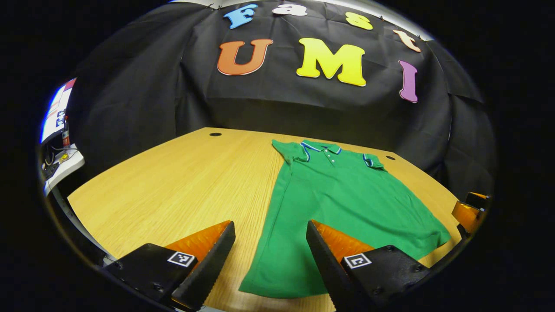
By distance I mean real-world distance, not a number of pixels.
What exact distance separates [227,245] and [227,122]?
27.69 inches

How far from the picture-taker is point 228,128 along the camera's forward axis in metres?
0.693

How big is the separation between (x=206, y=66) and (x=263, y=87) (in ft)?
1.305

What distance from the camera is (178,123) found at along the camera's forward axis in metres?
0.674

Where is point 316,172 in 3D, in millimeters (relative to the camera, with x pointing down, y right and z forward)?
(40, 101, 338)

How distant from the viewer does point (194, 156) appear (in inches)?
14.72

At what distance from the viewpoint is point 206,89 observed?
2.033ft

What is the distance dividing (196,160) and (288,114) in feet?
1.560

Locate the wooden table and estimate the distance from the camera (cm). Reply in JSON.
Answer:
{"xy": [182, 186], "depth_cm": 24.7}

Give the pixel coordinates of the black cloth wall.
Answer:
(143, 95)

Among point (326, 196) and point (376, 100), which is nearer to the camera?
point (326, 196)

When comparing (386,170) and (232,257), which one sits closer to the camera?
(232,257)

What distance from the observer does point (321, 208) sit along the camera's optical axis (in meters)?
0.225

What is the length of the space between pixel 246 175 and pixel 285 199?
125 mm

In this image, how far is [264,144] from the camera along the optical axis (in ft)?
1.694

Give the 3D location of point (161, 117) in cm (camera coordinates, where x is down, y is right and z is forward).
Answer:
(-26.2, -64.1, 54.3)

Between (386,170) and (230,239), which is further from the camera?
(386,170)

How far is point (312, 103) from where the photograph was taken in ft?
1.953

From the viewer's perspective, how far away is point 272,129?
2.241 ft
